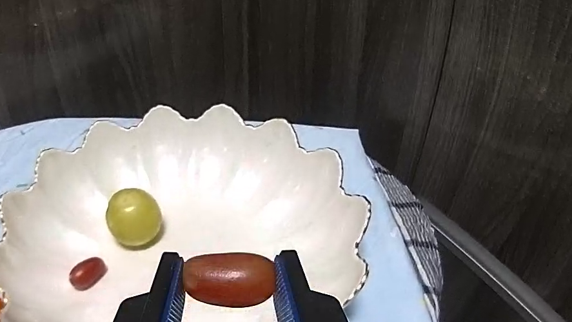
1. What distance separates the white scalloped bowl at (x=230, y=184) from the camera?
Roughly 37.2 cm
2. Width across the green grape at (x=133, y=213), please.
Roughly 4.6 cm
3. Let me check the distance from the green grape at (x=133, y=213) to the red oval fruit at (x=91, y=268).
Roughly 5.6 cm
4. How far off is the red oval fruit at (x=91, y=268) from whoever took this picture?
Roughly 29.3 cm
5. From the camera, how far is the green grape at (x=133, y=213)?
Roughly 31.0 cm
